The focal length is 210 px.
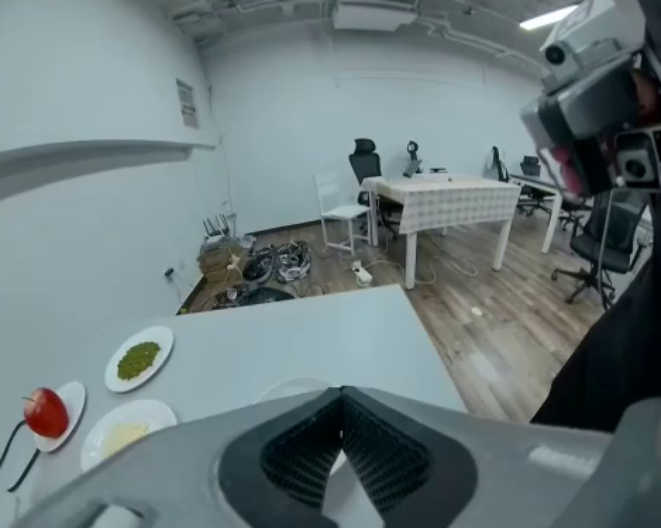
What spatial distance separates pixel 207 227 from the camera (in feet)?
7.853

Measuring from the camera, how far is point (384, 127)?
2.743 metres

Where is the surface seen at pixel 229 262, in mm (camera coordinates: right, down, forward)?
(-1039, -26, 2095)

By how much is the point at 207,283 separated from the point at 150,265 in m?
0.780

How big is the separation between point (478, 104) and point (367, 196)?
8.480ft

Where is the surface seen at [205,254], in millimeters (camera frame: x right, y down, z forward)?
(-1322, -121, 2103)

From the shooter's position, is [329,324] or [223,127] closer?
[329,324]

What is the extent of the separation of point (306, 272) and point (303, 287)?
226 millimetres

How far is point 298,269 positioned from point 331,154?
1.908 metres

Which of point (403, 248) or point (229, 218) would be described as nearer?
point (403, 248)

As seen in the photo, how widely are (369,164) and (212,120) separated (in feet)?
7.301

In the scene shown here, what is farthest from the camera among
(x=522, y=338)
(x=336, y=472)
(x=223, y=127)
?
(x=223, y=127)

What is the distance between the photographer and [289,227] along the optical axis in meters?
3.163

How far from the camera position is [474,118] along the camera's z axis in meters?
2.596

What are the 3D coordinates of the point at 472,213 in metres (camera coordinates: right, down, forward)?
(0.905, -0.343, 1.200)

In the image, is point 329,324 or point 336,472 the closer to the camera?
point 336,472

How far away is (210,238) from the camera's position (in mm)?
2268

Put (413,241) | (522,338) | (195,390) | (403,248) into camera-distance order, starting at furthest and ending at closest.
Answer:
(403,248) → (413,241) → (522,338) → (195,390)

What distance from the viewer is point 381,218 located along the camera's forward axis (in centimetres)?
232.2

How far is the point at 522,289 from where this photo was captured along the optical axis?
123.5 cm

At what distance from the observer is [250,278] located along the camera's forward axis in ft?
6.465

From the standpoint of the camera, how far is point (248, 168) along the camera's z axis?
9.315 feet

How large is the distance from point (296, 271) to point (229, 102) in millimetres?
2642
